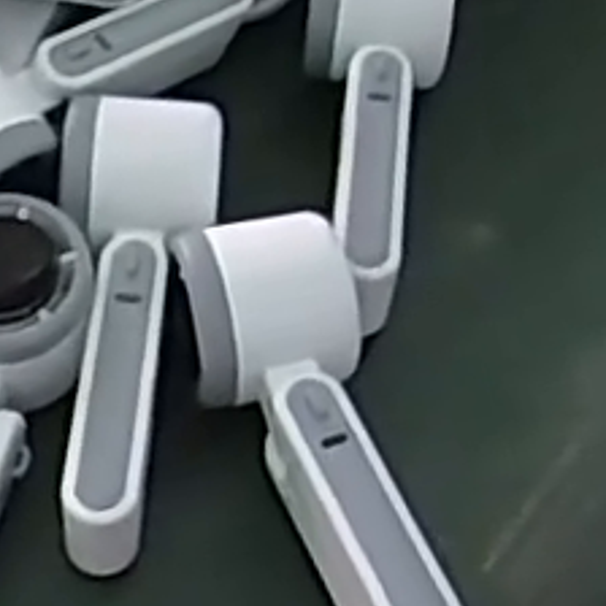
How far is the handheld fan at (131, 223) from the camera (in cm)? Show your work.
Endpoints: (146, 99), (116, 575)
Real size ≈ 15.7 cm
Size in the image = √((146 - 116)² + (575 - 99)²) = 477 px
Focal length ≈ 1570 px
Depth = focal length · real size / size in the image = 1570 · 15.7 / 477 = 51.7 cm
